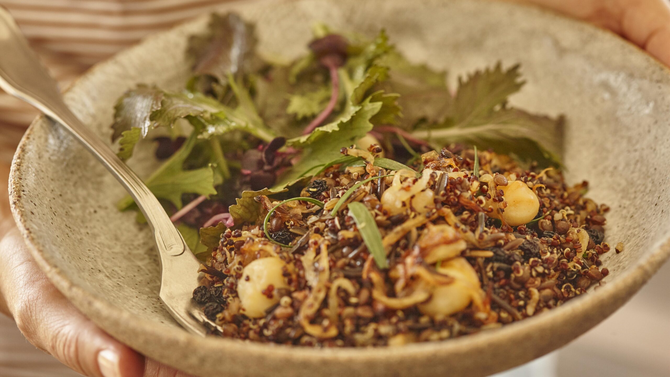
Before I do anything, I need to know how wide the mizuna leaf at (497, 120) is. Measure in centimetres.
3.5 cm.
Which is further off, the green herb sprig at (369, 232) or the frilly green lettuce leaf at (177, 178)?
The frilly green lettuce leaf.
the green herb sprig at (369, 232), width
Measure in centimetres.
0.6 cm.
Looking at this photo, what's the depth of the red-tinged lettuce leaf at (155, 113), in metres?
0.237 m.
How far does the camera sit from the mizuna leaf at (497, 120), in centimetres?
26.3 cm.
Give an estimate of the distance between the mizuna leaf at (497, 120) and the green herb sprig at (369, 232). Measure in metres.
0.103 m.
